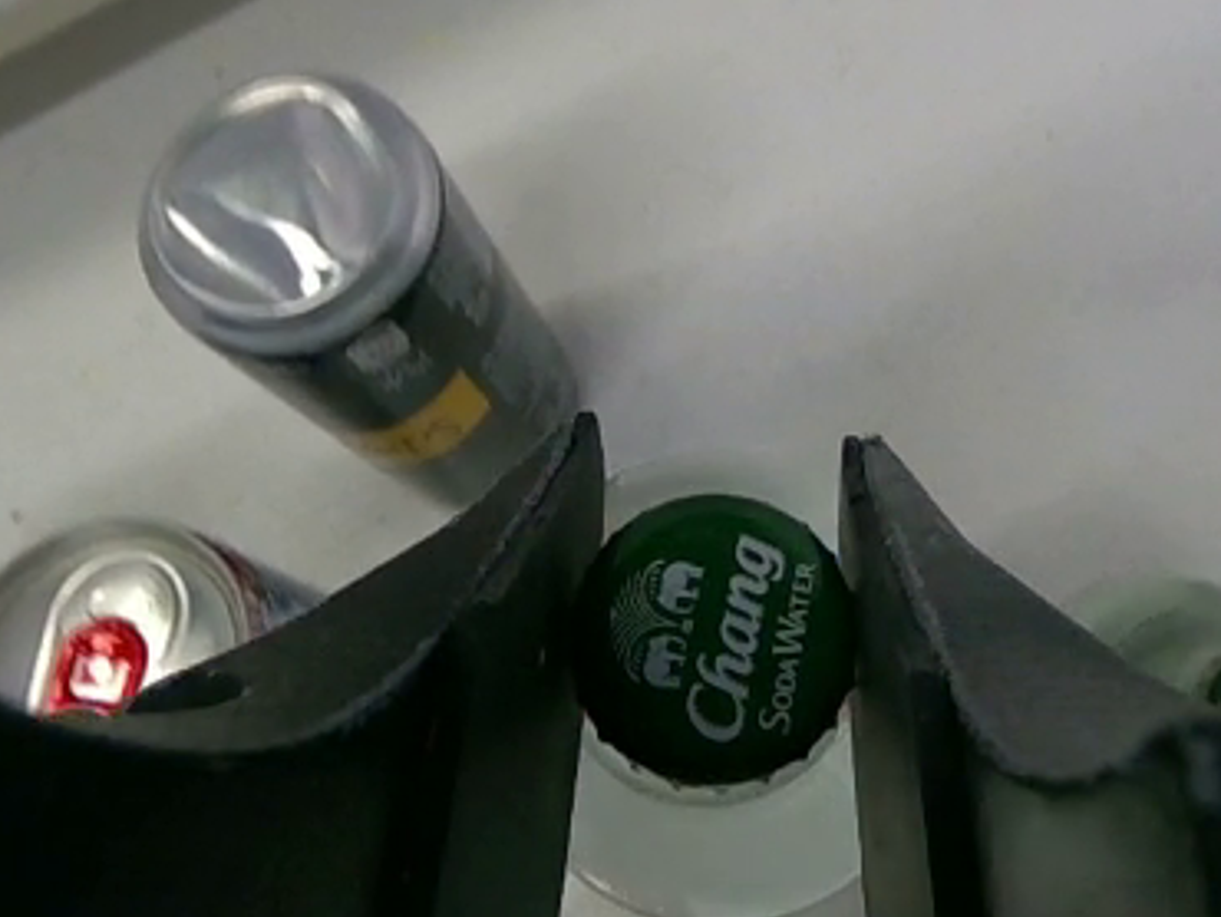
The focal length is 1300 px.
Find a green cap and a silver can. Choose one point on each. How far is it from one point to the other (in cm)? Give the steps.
Green cap: pixel (711, 638), depth ≈ 11.9 cm
Silver can: pixel (308, 235), depth ≈ 23.0 cm
Difference across the image ≈ 8.9 cm
Depth difference = 23.0 - 11.9 = 11.1 cm
Straight-line distance = √(difference across the image² + depth difference²) = √(8.9² + 11.1²) = 14.2 cm
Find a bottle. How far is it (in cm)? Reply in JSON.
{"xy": [1212, 644], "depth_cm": 20.6}
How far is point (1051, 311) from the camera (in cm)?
38.3
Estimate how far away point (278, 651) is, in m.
0.084
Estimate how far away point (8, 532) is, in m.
0.354
